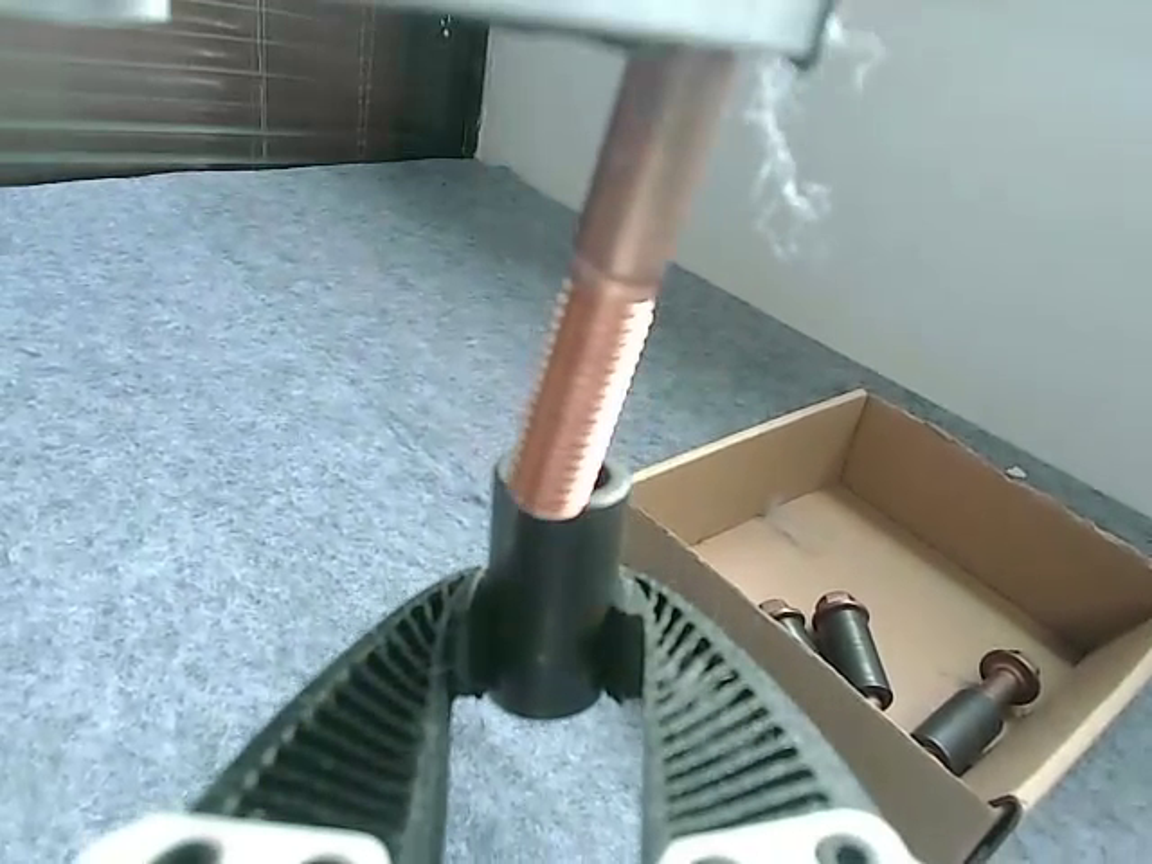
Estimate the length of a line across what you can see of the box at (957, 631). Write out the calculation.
True size ≈ 15.5 cm
Endpoints: (756, 429), (1078, 754)
Size in the image = √((1078 - 756)² + (754 - 429)²) = 458 px
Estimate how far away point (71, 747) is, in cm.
22.1
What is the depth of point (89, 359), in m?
0.379
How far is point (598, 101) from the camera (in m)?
0.632
